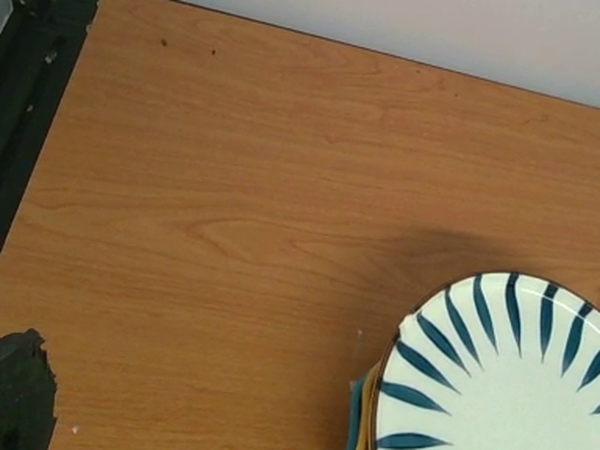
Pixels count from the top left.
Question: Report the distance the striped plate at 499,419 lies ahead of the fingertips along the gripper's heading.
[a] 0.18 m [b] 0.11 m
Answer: a

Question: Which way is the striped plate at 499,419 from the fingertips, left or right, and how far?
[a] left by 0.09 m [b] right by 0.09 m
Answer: b

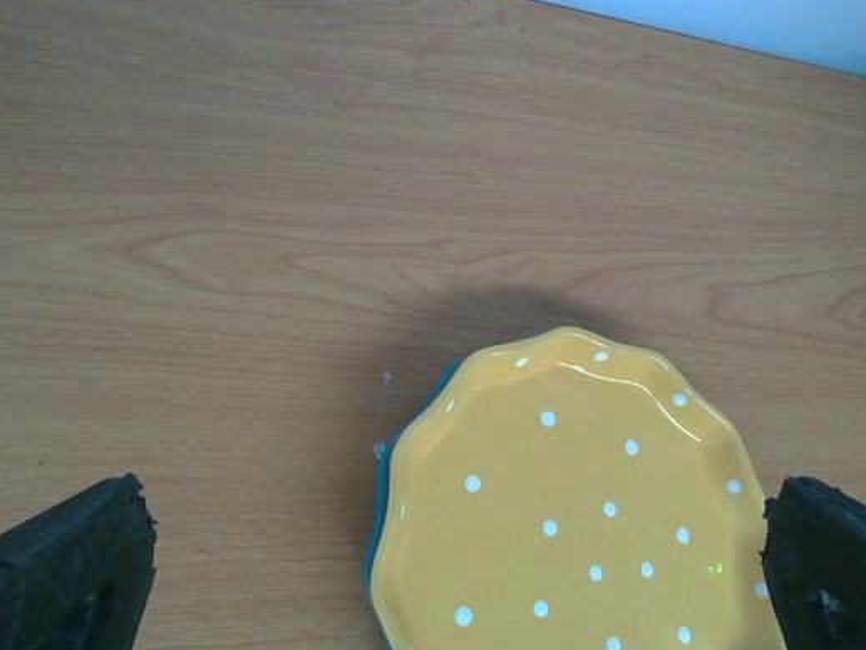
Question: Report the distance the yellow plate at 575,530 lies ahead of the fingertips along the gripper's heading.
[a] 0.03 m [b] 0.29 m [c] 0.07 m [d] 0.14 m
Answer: d

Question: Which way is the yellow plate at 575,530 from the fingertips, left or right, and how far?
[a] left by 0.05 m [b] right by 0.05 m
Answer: b

